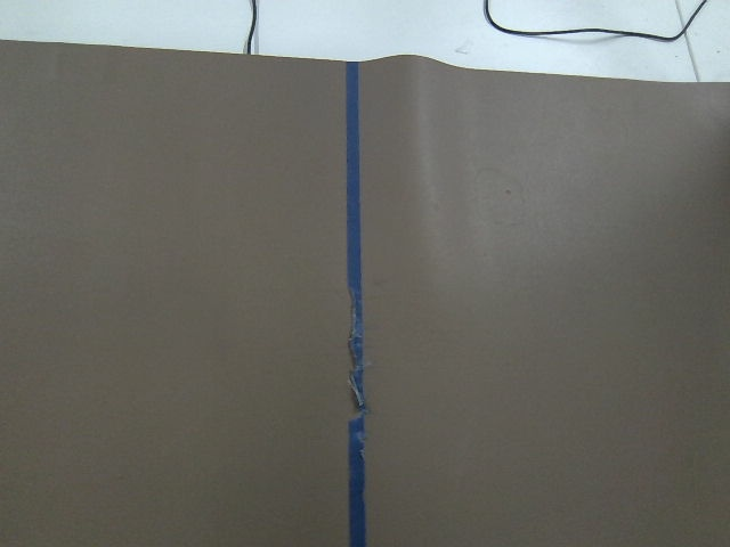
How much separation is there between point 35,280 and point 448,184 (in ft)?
0.97

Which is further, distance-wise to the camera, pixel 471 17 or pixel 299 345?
pixel 471 17

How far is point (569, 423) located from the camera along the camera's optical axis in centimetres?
35.5

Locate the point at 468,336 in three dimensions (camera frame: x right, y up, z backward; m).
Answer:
(0.071, -0.042, -0.368)

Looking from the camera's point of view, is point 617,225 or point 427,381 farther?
point 617,225

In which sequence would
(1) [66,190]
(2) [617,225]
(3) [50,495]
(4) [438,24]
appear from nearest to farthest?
(3) [50,495], (1) [66,190], (2) [617,225], (4) [438,24]

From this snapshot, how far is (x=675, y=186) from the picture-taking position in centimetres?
42.6

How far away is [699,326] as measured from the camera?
388mm

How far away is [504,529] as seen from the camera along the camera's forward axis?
329 mm

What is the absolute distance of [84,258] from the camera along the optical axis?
0.36 metres

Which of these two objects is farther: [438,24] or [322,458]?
[438,24]

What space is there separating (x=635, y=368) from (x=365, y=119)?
272 mm

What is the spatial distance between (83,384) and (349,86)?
0.956 ft

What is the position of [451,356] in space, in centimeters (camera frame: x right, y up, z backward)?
(5.8, -5.4, -36.2)

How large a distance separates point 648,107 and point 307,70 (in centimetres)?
28.9

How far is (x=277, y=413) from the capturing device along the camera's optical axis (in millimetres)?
339

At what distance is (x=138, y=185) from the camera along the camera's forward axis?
0.38 meters

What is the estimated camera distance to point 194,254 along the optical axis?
0.37 metres

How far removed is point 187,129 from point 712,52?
604 mm

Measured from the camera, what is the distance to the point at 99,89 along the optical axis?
0.41 metres

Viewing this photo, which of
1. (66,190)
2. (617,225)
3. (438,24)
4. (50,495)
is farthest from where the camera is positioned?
(438,24)

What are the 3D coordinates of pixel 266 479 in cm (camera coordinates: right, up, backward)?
(-6.1, -12.4, -32.5)

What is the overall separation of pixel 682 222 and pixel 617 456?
192 mm
